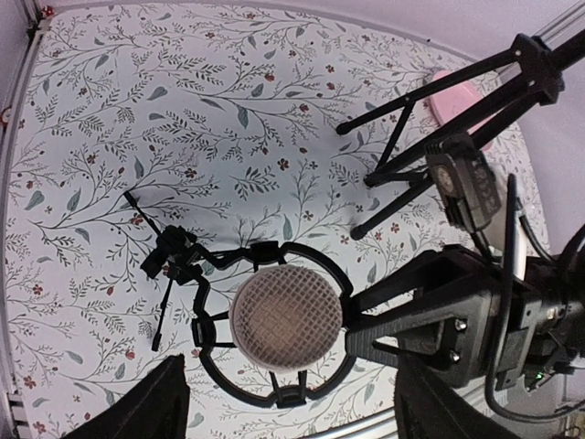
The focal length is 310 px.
In the camera on the hand, the small tripod holder at (x=539, y=84) is how much up or down from the gripper center line? Give it in inches.
Answer:
4.1 inches up
Is the small tripod holder at (x=539, y=84) to the gripper's left or to its right?
Answer:
right
how much further forward from the fingertips to the beige microphone at (x=285, y=311)
Give it in inches.
Answer:
around 1.5 inches
How far left/right must the TCP travel to sit in line with the beige microphone at (x=285, y=311)? Give it in inches.
Answer:
0.1 inches left
how far ahead along the gripper direction is the small tripod holder at (x=539, y=84)
Give it in inches.
Answer:
around 5.4 inches
